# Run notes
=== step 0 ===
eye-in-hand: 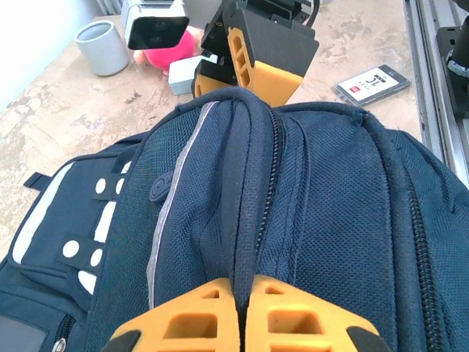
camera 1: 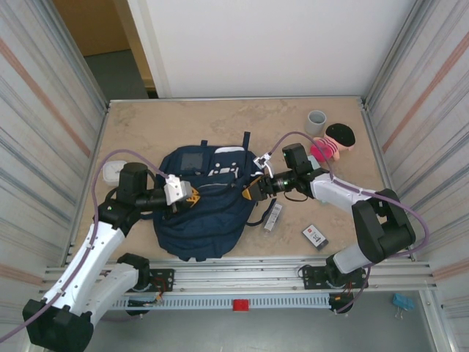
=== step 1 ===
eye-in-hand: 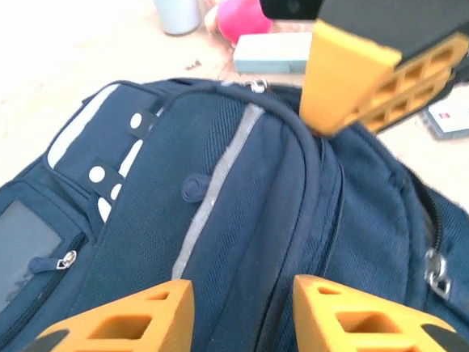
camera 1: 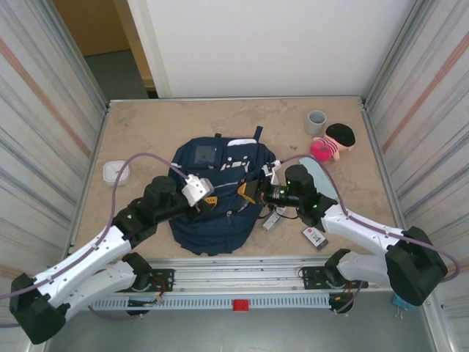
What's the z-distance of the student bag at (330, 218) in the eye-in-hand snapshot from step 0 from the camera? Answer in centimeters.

about 10.1 centimeters

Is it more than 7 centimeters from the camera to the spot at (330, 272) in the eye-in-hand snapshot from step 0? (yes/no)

yes

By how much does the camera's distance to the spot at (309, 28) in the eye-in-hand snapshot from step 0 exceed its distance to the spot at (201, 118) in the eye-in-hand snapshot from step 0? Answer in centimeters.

about 7.9 centimeters

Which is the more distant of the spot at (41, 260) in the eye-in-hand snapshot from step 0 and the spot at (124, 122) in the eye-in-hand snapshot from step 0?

the spot at (124, 122) in the eye-in-hand snapshot from step 0

